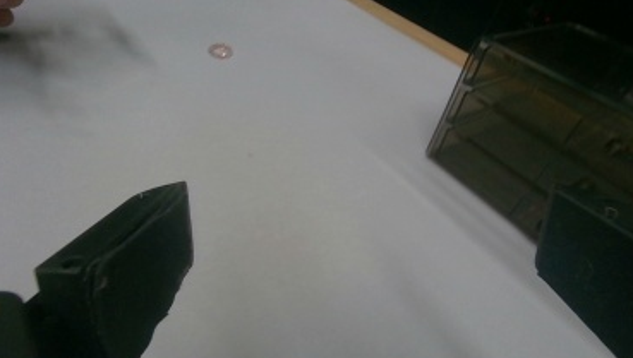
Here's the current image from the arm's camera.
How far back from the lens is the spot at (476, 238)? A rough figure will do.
10 inches

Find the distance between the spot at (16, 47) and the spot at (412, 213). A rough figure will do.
15 inches

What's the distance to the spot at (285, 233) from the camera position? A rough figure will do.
9 inches

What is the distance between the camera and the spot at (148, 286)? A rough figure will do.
3 inches

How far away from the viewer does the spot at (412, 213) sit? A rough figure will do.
10 inches

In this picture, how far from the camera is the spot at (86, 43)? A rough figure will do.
15 inches

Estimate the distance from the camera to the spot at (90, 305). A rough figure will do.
2 inches

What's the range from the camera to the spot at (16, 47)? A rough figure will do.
14 inches

